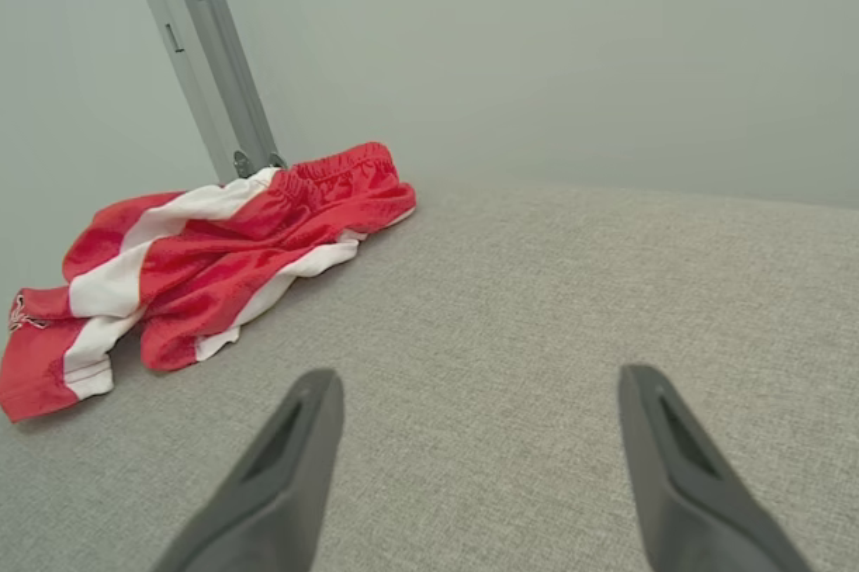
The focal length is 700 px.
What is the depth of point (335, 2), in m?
0.886
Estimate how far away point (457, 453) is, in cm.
28.2
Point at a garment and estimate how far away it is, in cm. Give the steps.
Position in the image: (183, 262)
Opposite edges: (10, 332), (415, 196)
Size in the image = √((415 − 10)² + (332 − 196)²) = 427 px
True size ≈ 26.2 cm
Distance from the camera = focal length × true size ÷ size in the image = 700 × 26.2 ÷ 427 = 43.0 cm
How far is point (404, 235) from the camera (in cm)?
46.3
